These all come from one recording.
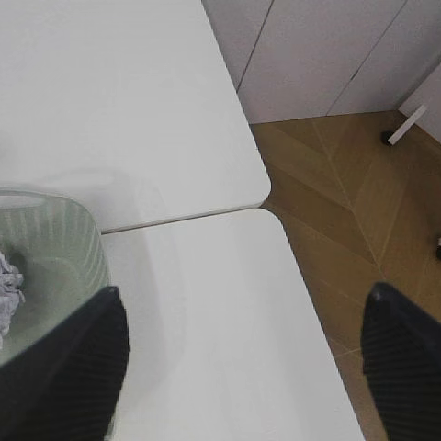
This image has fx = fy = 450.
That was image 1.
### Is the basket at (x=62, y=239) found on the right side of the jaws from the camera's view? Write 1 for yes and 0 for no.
0

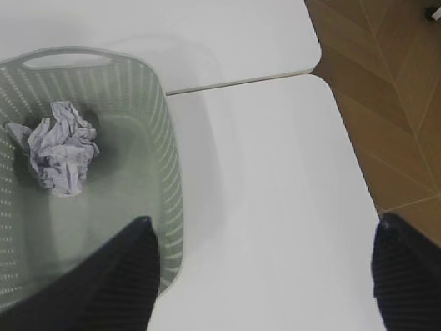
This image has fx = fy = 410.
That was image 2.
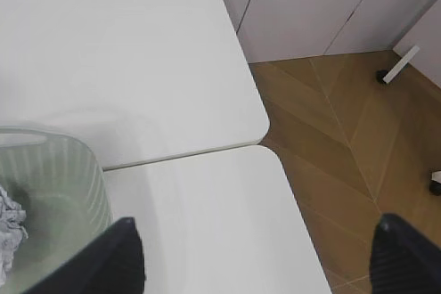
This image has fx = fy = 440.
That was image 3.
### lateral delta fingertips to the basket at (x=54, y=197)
19.0 cm to the left

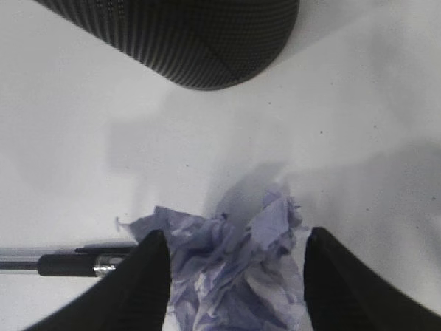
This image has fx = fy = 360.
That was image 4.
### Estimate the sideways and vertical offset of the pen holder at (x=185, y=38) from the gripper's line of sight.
1.3 cm to the left, 6.3 cm up

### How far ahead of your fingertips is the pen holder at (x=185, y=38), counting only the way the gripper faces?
~1.0 cm

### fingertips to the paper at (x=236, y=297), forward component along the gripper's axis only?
~0.5 cm

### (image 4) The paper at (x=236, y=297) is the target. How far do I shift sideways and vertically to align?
0.1 cm to the right, 3.0 cm down

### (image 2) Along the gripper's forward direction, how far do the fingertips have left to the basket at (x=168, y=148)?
~24.2 cm

